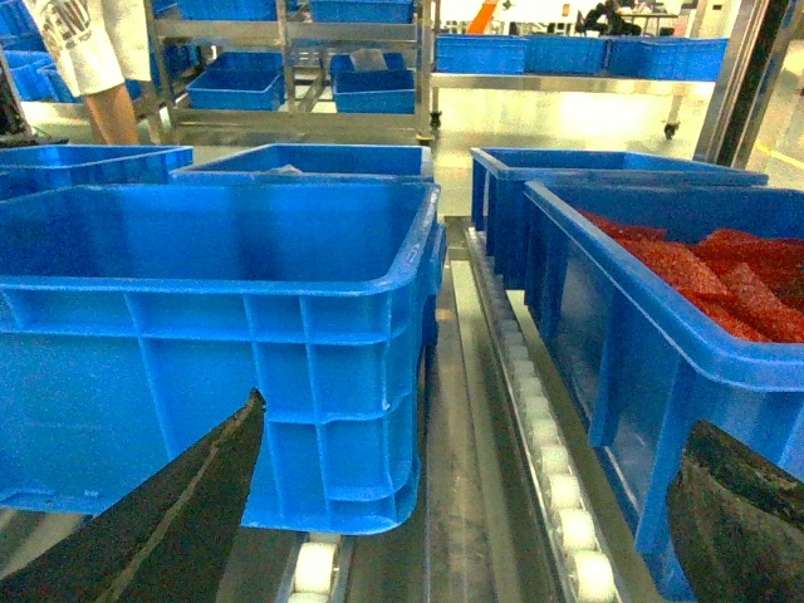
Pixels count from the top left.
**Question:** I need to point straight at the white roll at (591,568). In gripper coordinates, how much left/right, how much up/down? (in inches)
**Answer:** It's 3.7 in to the right and 8.1 in down in the gripper's frame.

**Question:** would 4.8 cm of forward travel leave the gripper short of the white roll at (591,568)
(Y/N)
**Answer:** Y

